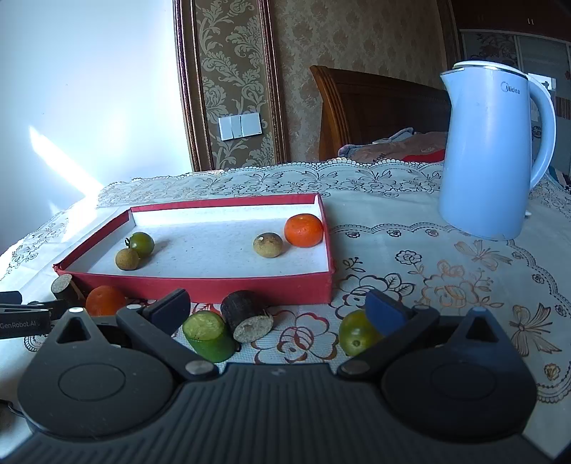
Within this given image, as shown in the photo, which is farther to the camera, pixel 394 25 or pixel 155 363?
pixel 394 25

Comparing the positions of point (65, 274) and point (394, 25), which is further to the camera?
point (394, 25)

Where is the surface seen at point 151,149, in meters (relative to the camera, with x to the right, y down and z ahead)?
(-0.453, -0.279, 0.862)

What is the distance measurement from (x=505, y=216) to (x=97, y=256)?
561 mm

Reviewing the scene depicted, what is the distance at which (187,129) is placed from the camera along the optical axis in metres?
0.85

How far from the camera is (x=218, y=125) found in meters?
0.92

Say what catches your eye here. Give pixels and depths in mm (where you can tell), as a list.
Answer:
- lace tablecloth (446, 257)
- dark stub (246, 316): 175 mm
- pale blue kettle (493, 150): 239 mm
- tray (200, 286): 218 mm
- yellow-green tomato (357, 332): 156 mm

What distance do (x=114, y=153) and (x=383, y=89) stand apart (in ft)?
4.66

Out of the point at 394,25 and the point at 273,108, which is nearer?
the point at 273,108

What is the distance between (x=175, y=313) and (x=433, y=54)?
2710mm

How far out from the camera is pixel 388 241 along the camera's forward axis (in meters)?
0.29

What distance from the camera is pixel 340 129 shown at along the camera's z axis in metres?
1.14

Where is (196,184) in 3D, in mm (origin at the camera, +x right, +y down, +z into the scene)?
(-187, -96, 599)

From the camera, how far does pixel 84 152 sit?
2.430 ft

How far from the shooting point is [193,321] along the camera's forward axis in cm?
17.7

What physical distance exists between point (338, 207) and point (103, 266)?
1.141 ft

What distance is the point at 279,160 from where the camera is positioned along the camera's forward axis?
112.0cm

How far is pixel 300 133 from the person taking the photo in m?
1.20
